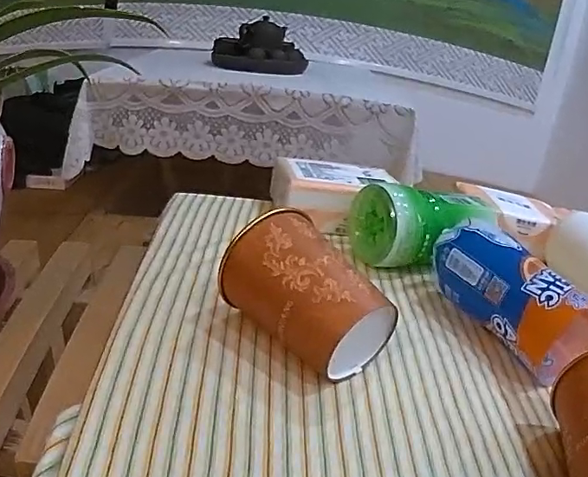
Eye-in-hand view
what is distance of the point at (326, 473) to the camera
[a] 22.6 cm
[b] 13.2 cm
[a] 22.6 cm
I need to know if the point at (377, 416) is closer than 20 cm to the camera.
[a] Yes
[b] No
[b] No
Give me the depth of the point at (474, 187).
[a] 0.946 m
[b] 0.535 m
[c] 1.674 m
[b] 0.535 m
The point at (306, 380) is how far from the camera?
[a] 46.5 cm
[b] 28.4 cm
[b] 28.4 cm
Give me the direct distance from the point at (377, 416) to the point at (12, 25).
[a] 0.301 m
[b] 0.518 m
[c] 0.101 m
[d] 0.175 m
[a] 0.301 m
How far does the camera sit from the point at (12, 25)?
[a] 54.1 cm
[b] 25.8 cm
[b] 25.8 cm
